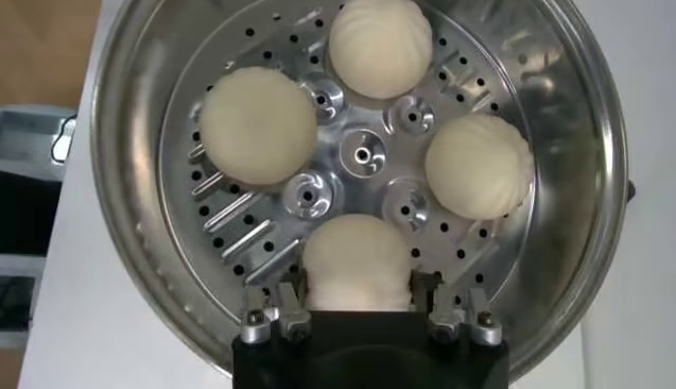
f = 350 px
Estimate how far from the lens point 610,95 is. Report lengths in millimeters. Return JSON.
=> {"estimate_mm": 207}
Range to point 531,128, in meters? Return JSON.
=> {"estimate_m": 0.246}
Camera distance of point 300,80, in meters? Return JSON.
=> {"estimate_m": 0.253}
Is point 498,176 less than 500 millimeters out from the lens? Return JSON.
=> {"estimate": true}
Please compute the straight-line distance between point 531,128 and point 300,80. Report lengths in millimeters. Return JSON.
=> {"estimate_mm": 169}
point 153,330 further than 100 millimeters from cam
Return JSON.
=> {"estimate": true}
